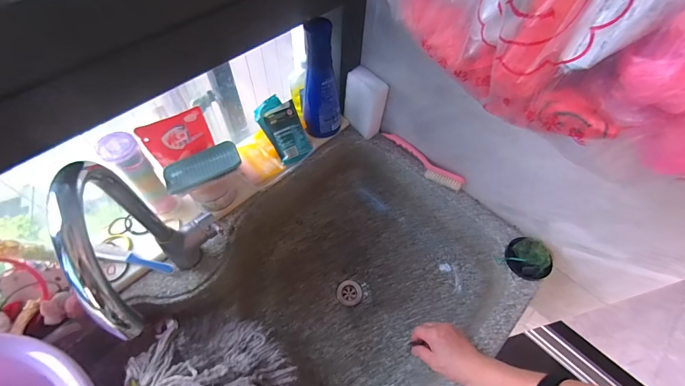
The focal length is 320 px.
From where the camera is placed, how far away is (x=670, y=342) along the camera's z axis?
1.325 m

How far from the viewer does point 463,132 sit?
0.598 m

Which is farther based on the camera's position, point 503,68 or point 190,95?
point 190,95

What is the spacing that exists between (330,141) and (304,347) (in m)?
0.469

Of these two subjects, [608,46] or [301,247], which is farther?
[301,247]

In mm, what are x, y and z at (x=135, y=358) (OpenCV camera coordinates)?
(-316, 252, 484)

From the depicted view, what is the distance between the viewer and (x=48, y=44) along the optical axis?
38.0cm

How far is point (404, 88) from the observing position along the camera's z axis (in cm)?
63.4

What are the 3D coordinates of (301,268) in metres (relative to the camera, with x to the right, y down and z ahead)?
(-0.104, 0.188, 0.799)

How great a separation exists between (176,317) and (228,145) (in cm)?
35.5

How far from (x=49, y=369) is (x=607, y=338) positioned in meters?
1.764

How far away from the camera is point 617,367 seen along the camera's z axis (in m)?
1.265

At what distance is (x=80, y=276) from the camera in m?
0.257

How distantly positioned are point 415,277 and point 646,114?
2.053 ft

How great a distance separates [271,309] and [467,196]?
51.0cm

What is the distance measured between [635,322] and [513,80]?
1652mm

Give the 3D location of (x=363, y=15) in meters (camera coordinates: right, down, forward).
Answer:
(0.040, -0.342, 0.611)

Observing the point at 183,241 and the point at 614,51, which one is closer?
the point at 614,51

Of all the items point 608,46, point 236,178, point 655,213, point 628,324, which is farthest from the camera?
point 628,324

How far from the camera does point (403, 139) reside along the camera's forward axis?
740mm

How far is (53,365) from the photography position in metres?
0.355

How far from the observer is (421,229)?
2.720 feet

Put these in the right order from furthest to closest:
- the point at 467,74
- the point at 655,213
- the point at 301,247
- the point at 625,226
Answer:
1. the point at 301,247
2. the point at 625,226
3. the point at 655,213
4. the point at 467,74
